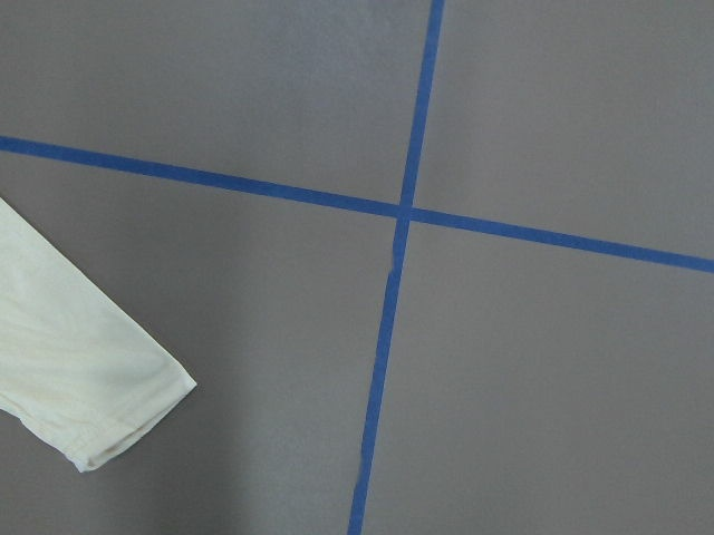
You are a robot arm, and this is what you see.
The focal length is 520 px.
Q1. What distance is there between pixel (562, 419) and pixel (81, 197), in cm? Just the number.
A1. 39.2

Q2. What's the camera depth reading for pixel (396, 80), in cm? Just the number.
A2. 38.4

Q3. From the viewpoint of this shot, is pixel (433, 380) under 50 cm away?
A3. yes

Q4. What is the distance between pixel (396, 80) and pixel (317, 211), measured point to point, in cm? Just the number.
A4. 11.4

